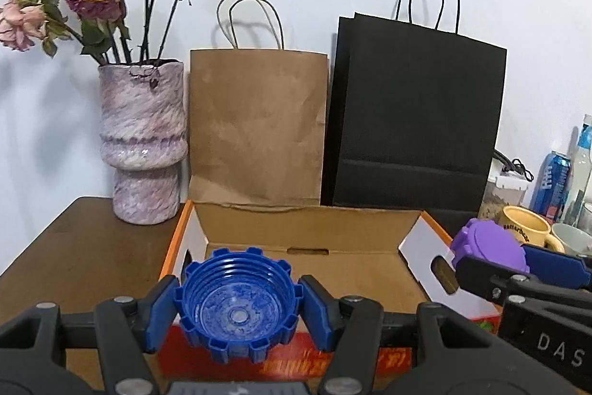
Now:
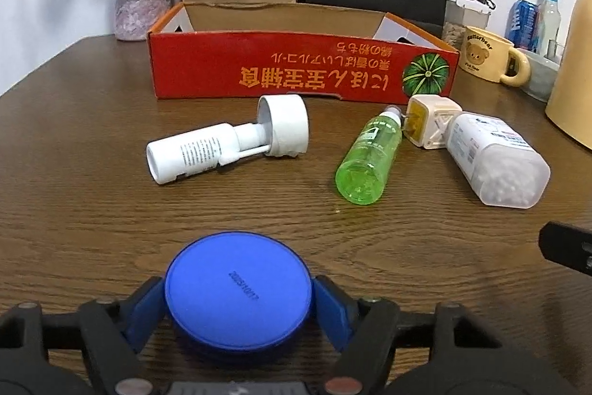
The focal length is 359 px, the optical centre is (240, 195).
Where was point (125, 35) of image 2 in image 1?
[125, 216]
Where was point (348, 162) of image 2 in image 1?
out of view
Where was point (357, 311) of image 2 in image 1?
on the gripper
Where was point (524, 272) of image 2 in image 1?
out of view
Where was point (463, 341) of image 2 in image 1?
on the gripper
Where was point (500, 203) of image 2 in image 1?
out of view
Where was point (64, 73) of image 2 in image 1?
[54, 275]
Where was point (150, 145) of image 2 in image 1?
out of view
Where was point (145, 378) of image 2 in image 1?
on the gripper
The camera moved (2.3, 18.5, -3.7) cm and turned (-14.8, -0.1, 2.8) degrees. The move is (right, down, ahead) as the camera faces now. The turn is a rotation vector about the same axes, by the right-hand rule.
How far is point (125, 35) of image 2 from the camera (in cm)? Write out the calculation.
In image 1: (125, 216)
Lens distortion: too large to triangulate
Depth by eye: about 56.7 cm
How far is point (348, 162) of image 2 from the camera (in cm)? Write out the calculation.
In image 1: out of view, so can't triangulate
Depth by eye: about 21.3 cm
